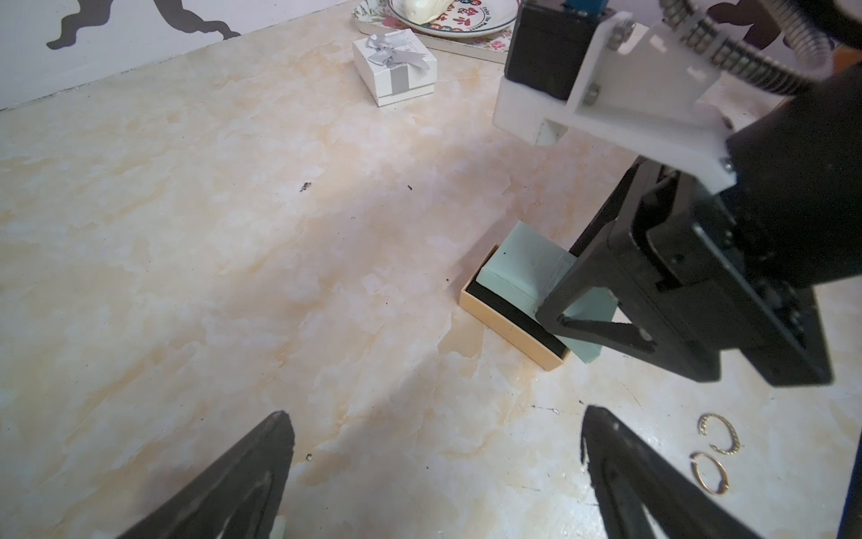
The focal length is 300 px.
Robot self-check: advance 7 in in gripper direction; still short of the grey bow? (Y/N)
Y
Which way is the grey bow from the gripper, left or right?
Left, that's it.
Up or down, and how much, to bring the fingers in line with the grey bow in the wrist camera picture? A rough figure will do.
Move 5 in up.
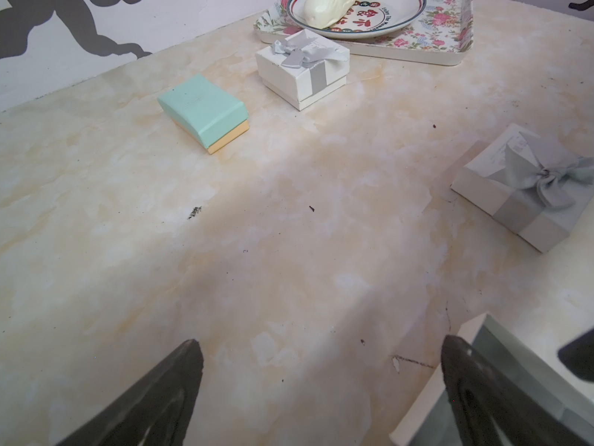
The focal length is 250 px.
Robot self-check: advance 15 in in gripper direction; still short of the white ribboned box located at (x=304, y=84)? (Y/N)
N
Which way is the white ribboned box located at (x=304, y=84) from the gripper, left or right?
Left, that's it.
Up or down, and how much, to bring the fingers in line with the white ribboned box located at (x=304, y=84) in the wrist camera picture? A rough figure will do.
Move 3 in up.
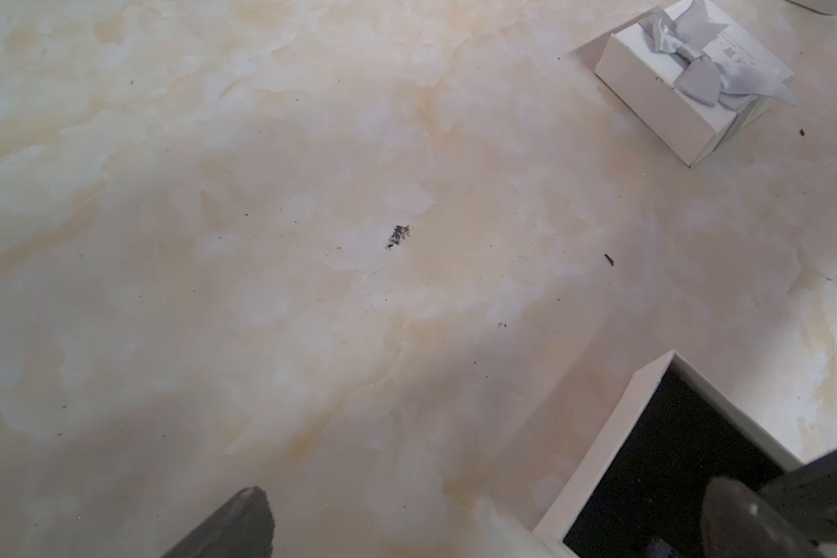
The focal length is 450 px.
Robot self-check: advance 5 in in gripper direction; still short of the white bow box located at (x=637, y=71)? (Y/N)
Y
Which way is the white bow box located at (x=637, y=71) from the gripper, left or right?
Right, that's it.
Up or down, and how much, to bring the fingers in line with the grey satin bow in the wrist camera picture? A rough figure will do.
Move 2 in up.
